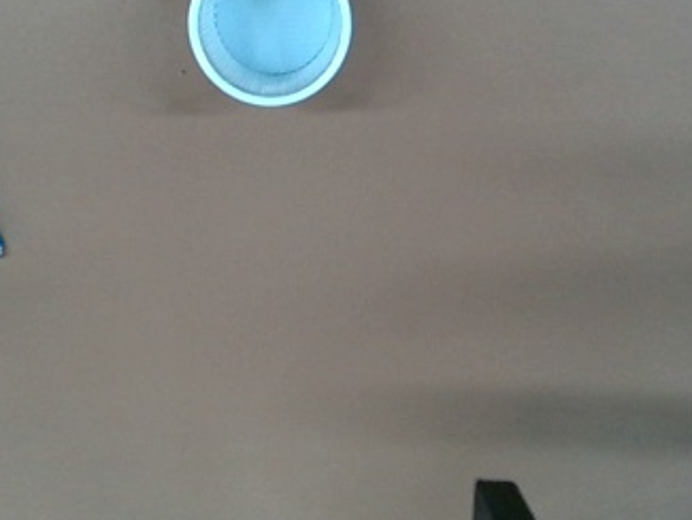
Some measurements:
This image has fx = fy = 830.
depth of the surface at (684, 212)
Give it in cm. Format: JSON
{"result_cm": 59.9}

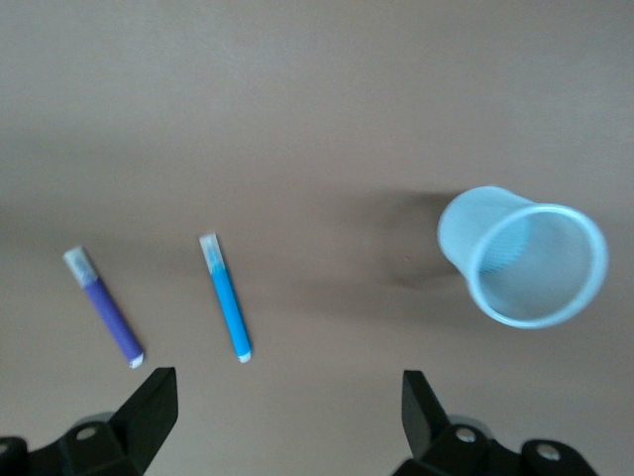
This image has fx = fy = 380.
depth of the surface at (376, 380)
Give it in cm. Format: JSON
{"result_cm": 40.0}

